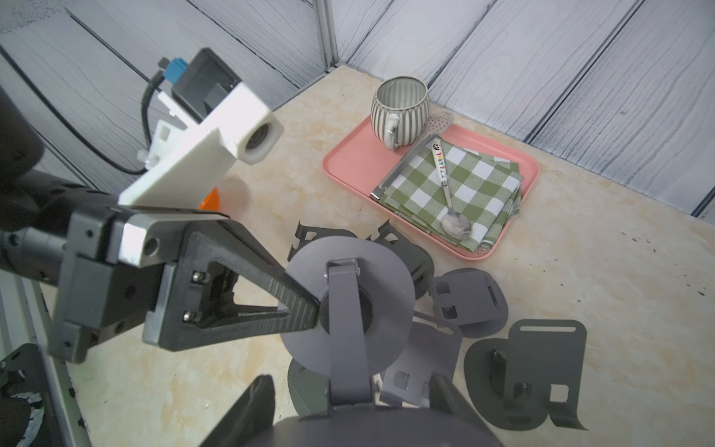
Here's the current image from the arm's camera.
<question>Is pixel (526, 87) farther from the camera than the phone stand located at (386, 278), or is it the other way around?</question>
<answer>Pixel (526, 87).</answer>
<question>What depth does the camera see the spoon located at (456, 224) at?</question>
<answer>Maybe 33.8 centimeters.</answer>
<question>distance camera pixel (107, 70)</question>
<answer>Maybe 40.3 centimeters.</answer>
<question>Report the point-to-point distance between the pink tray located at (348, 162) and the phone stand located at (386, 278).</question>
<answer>I'd say 33.4 centimeters.</answer>
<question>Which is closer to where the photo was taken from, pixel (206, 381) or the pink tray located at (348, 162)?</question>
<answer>Pixel (206, 381) is nearer.</answer>
